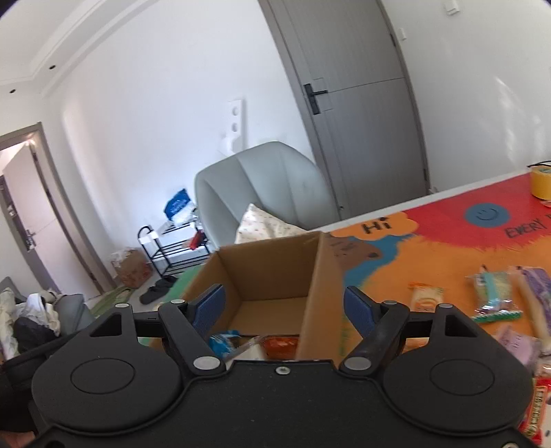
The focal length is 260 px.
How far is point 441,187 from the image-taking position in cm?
165.8

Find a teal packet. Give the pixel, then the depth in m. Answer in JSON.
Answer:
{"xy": [494, 293], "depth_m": 0.207}

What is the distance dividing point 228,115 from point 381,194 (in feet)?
4.40

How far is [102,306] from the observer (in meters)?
2.10

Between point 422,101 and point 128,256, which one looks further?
point 128,256

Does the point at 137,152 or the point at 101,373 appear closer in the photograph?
the point at 101,373

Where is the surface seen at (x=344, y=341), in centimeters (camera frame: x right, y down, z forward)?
(7.0, 13.1, 26.9)

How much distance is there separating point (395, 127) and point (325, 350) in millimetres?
1926

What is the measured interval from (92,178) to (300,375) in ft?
9.28

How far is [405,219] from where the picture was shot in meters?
0.46

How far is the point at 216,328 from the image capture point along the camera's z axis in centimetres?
31.5

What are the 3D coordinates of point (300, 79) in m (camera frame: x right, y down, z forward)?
(0.122, -1.052, 1.621)

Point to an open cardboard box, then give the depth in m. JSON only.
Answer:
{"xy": [276, 262], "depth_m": 0.335}

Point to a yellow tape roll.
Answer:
(541, 184)

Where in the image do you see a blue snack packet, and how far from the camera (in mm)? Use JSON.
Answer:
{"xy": [222, 341], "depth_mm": 274}

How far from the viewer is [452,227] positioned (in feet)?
1.24

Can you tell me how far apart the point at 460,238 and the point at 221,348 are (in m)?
0.38

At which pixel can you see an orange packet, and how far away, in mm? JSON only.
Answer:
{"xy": [427, 298], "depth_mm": 249}

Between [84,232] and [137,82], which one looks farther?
[84,232]

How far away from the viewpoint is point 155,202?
2123 mm

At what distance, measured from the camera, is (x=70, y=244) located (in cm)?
207.5

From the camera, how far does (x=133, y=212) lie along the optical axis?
2.18m

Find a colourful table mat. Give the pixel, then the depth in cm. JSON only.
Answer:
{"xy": [448, 248], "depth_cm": 33.9}
